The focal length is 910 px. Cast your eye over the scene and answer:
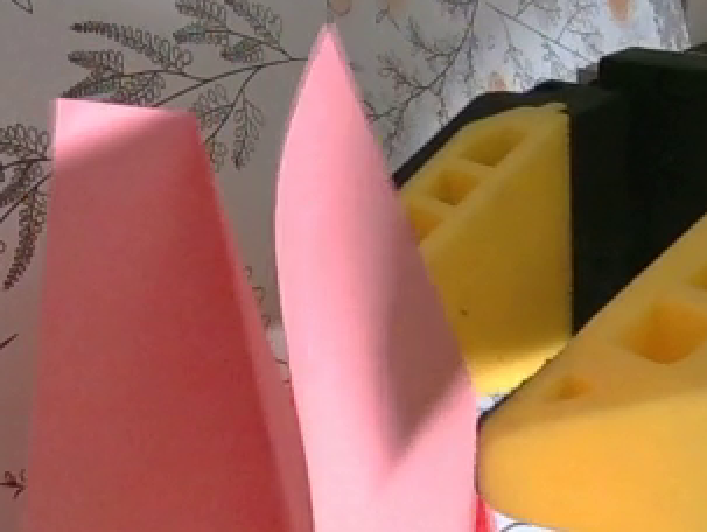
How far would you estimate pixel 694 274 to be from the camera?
128 mm

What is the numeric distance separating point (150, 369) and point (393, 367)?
0.127 feet

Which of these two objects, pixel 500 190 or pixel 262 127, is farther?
pixel 262 127

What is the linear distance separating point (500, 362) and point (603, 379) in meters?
0.055

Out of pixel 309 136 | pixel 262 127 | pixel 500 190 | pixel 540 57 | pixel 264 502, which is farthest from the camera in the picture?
pixel 540 57

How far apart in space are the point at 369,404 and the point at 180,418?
3.2 cm

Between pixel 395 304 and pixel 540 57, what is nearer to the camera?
pixel 395 304

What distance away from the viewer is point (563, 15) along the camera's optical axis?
1.231 feet

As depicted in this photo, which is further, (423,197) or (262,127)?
(262,127)

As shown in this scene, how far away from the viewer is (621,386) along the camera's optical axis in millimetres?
118

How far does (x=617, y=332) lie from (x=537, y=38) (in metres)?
0.241

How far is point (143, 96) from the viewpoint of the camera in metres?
0.166

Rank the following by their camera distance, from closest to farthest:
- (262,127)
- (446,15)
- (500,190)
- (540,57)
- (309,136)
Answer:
(309,136)
(500,190)
(262,127)
(446,15)
(540,57)

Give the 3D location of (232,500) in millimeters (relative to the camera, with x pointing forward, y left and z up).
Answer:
(136, 19, -36)

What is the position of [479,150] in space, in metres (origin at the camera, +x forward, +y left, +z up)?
(0.174, -0.023, 0.021)

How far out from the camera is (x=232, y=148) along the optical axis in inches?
7.32

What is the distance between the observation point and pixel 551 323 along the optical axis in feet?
0.596

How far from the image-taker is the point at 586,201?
17.8 centimetres

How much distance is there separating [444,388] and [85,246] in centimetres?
6.1

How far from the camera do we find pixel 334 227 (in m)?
0.117

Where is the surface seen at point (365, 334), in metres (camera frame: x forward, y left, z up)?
(0.123, -0.001, -0.009)

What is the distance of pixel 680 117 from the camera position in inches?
6.82
